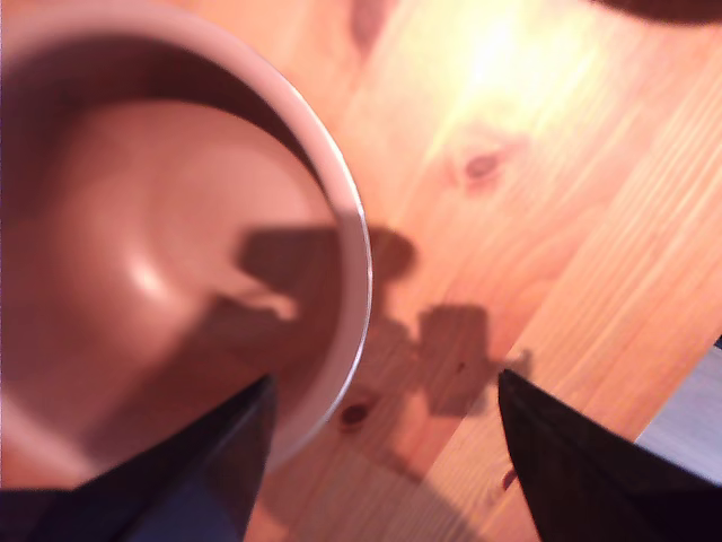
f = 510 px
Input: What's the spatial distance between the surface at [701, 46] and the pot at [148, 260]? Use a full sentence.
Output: The vector from the surface at [701, 46] to the pot at [148, 260] has a length of 19.4cm.
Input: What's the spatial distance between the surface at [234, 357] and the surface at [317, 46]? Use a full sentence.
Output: The vector from the surface at [234, 357] to the surface at [317, 46] has a length of 11.2cm.
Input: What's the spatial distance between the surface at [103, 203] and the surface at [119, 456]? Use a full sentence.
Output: The vector from the surface at [103, 203] to the surface at [119, 456] has a length of 8.4cm.
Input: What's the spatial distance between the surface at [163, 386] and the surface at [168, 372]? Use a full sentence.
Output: The vector from the surface at [163, 386] to the surface at [168, 372] has a length of 0.6cm.
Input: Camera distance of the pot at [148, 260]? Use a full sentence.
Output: The camera is separated from the pot at [148, 260] by 18.8cm.
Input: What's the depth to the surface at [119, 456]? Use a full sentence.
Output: Measured from the camera, the surface at [119, 456] is 16.1cm away.
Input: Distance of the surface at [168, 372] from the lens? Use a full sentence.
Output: From the viewpoint of this photo, the surface at [168, 372] is 18.5cm away.
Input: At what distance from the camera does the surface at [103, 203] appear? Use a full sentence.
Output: The range from the camera to the surface at [103, 203] is 17.6cm.
